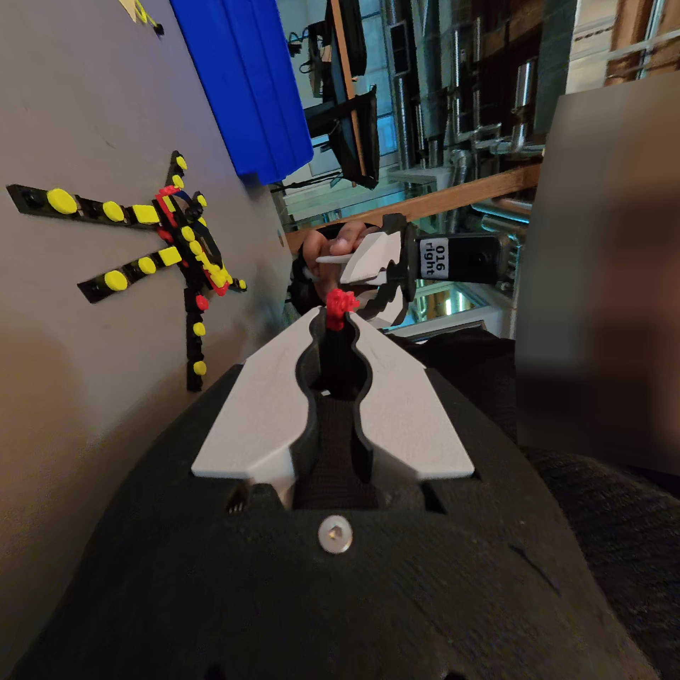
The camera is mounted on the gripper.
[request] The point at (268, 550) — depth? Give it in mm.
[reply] 48
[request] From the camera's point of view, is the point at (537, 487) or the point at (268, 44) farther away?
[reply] point at (268, 44)
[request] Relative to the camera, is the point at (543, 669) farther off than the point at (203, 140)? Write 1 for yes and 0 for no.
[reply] 0
